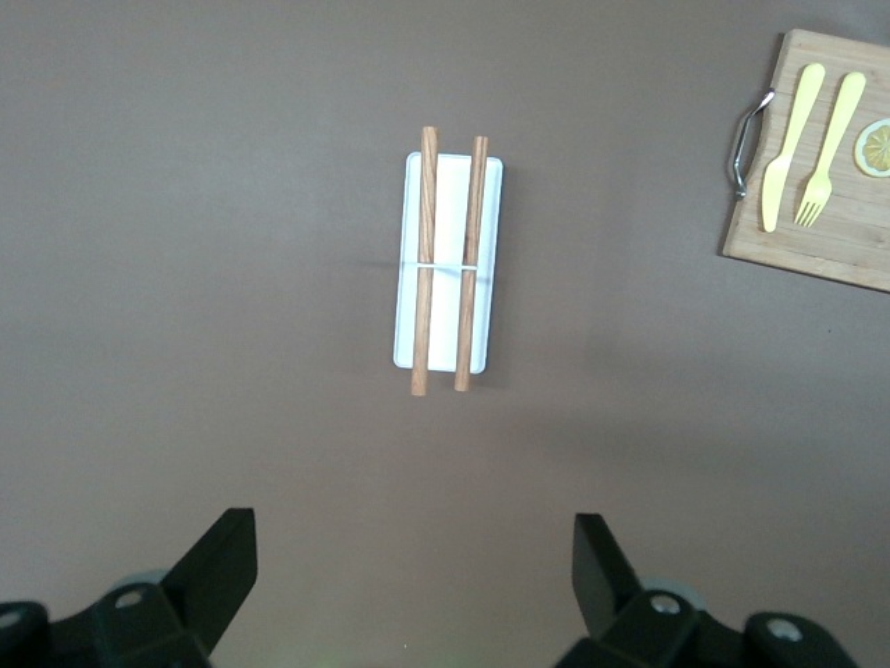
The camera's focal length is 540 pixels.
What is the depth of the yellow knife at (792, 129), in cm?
54.0
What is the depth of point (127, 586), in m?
0.109
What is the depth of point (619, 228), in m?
0.604
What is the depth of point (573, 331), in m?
0.622
